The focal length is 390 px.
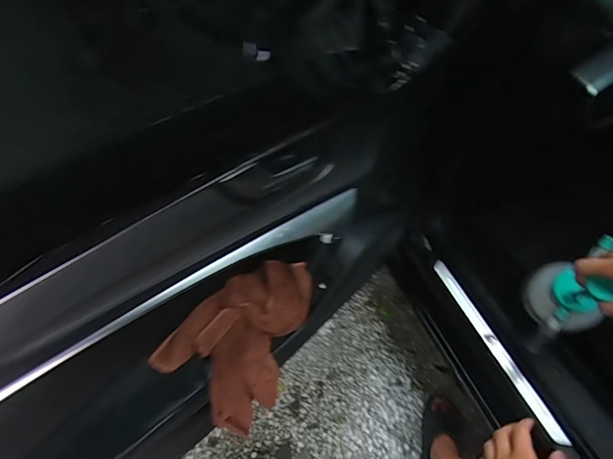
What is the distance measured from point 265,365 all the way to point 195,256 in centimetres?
22.0

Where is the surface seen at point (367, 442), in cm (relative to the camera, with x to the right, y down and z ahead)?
(16.9, 59.1, 107.3)

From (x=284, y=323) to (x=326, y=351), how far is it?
29.78 inches

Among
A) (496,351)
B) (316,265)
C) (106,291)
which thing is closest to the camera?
(106,291)

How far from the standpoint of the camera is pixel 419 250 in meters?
1.04

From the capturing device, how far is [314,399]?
115.0 centimetres

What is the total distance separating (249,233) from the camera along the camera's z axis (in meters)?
0.47

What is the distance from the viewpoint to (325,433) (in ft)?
3.59

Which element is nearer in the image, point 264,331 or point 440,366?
point 264,331

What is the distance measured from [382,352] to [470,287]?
40.0 centimetres

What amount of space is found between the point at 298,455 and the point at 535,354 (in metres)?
0.67

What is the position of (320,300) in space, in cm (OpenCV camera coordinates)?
(2.6, 13.3, 72.9)

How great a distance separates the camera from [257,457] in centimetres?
106.7

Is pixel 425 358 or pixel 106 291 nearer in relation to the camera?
pixel 106 291

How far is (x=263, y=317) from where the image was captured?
0.54 metres

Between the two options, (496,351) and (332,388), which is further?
(332,388)

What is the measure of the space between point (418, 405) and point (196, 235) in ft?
3.18

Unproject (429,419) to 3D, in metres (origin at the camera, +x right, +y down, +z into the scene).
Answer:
(0.329, 0.508, 1.035)

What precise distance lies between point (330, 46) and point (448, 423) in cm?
100.9

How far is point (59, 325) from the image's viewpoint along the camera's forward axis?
0.35 metres

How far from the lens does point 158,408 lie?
1.710 feet

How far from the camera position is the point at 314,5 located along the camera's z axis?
1.189 ft

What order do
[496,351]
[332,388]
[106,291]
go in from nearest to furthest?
[106,291] < [496,351] < [332,388]
